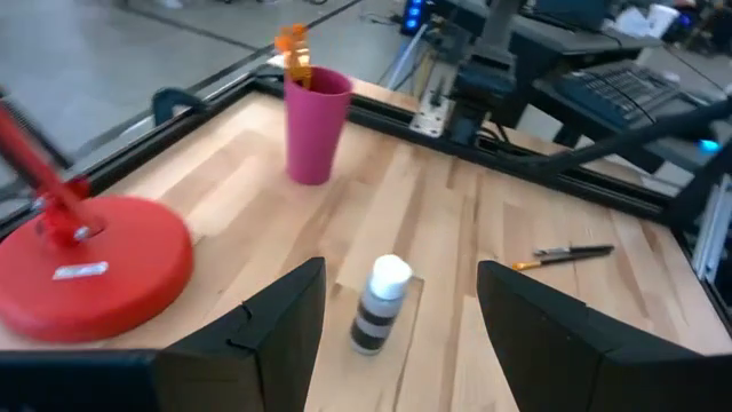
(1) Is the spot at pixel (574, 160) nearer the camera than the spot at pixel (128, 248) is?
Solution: no
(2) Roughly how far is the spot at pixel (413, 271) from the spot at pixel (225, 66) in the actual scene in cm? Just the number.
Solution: 262.1
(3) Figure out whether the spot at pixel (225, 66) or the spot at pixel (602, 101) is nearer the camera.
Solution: spot at pixel (602, 101)
